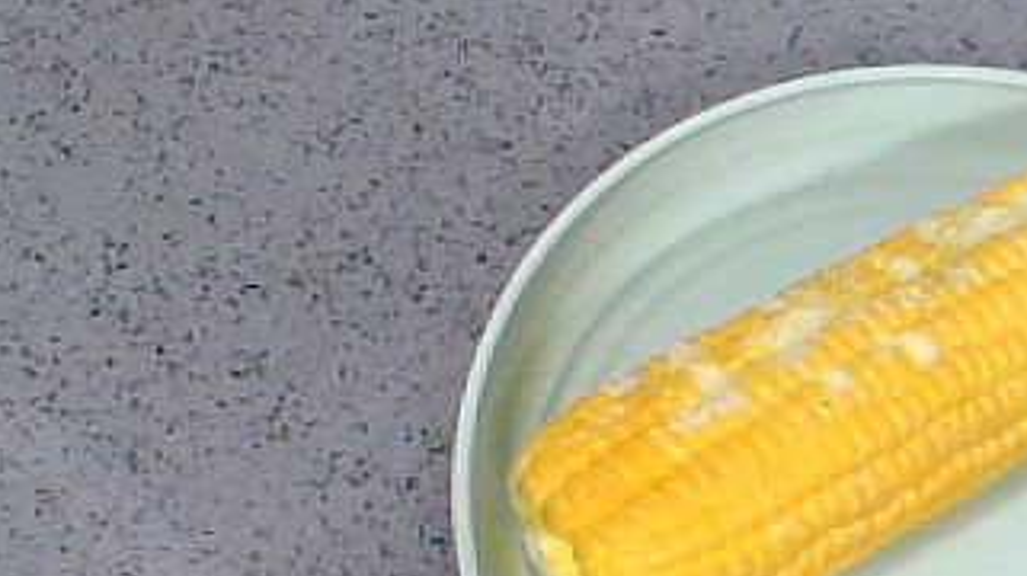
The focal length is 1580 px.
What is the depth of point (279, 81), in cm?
35.0
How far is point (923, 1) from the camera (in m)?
0.369
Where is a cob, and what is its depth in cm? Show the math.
Location: (932, 360)
Edge pixels: (888, 239), (1015, 464)
Span in pixels = sqrt((1015 - 888)**2 + (464 - 239)**2) = 258 px
Physical span ~ 4.6 cm
Distance = focal length * physical span / span in pixels = 1580 * 4.6 / 258 = 28.2 cm
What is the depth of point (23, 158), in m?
0.339
